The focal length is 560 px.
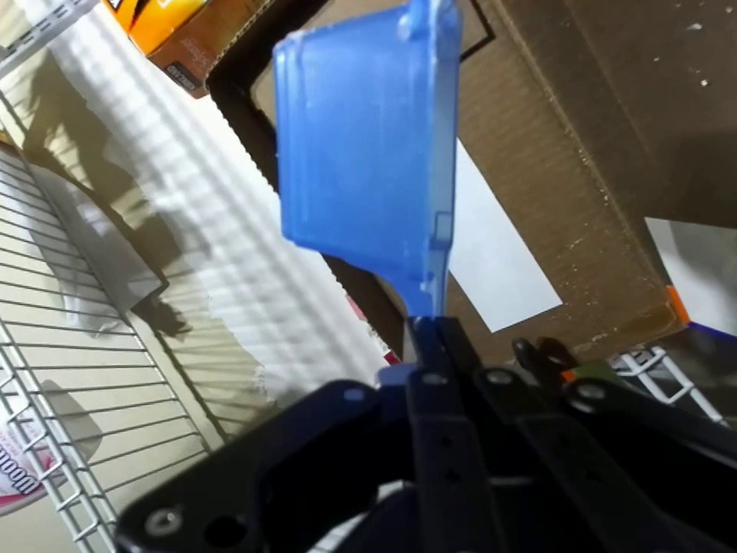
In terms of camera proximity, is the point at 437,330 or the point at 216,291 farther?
the point at 216,291

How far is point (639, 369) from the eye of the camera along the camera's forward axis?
14.92 inches

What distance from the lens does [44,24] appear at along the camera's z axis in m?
0.838

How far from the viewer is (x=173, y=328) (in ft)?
2.526

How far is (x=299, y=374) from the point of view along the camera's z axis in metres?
0.737

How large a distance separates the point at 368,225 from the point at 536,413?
77 millimetres

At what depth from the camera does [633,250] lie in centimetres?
33.3

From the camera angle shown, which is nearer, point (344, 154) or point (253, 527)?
point (253, 527)

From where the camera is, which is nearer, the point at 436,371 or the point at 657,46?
the point at 436,371

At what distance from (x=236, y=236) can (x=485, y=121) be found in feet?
1.713

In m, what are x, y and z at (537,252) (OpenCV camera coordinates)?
(0.102, -0.015, 0.348)

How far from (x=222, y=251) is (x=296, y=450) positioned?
708 mm

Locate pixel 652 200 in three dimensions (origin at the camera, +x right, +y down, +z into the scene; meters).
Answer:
(0.160, -0.043, 0.328)

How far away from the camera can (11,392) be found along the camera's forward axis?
0.442m

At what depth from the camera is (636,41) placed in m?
0.320

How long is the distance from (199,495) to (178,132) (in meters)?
0.801

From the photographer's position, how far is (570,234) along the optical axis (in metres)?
0.338

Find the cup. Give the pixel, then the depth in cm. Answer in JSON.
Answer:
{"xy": [361, 138], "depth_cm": 16.0}
